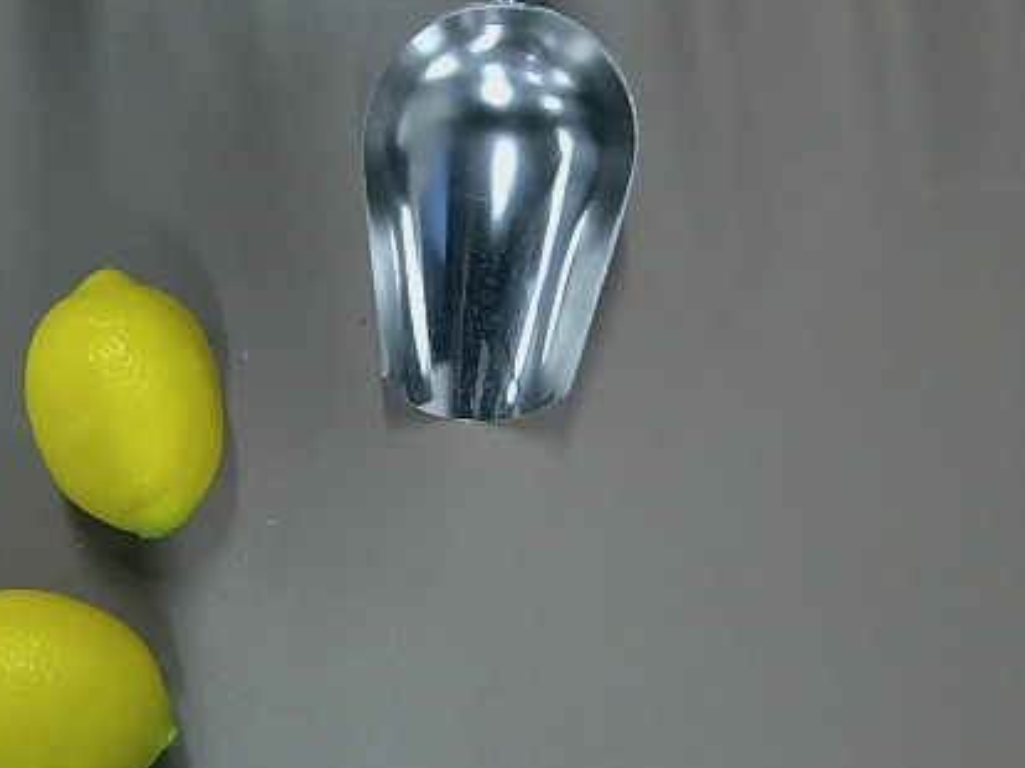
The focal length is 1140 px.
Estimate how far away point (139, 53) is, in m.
0.436
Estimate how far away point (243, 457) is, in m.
0.430
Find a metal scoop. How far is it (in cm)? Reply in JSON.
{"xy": [501, 117], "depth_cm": 40.2}
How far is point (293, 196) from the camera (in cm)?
43.5
